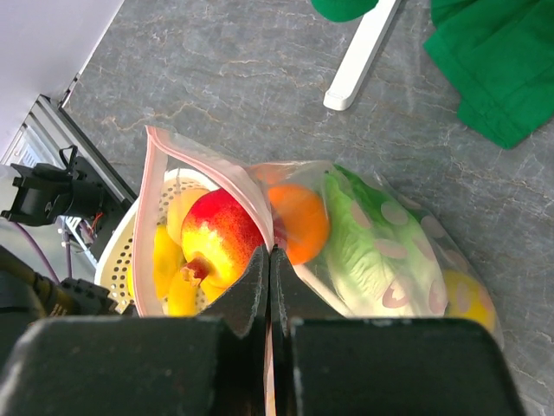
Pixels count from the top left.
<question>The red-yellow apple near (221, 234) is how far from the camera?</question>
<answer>22cm</answer>
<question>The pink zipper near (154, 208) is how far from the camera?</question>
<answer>23cm</answer>
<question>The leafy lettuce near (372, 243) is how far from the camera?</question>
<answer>28cm</answer>
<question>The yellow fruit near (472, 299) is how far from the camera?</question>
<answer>30cm</answer>
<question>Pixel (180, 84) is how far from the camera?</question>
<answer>55cm</answer>
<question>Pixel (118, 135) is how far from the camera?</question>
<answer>60cm</answer>
